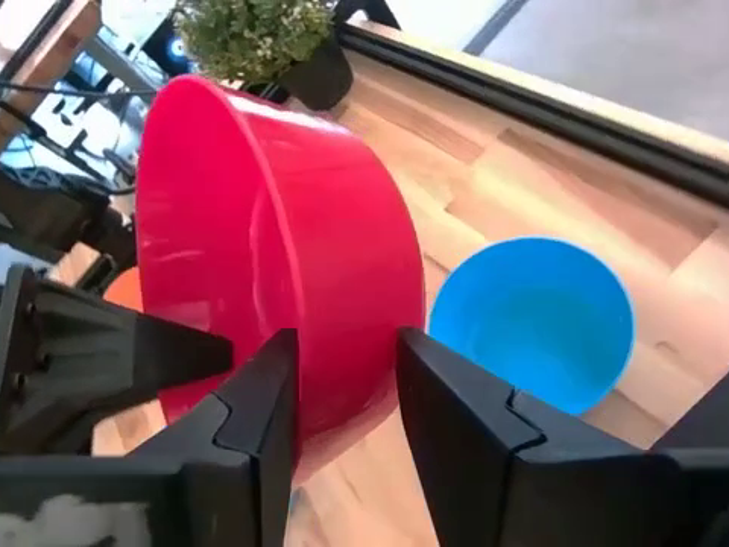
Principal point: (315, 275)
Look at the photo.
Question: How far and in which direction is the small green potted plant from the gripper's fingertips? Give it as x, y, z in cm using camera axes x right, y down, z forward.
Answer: (-5.9, -21.9, 31.5)

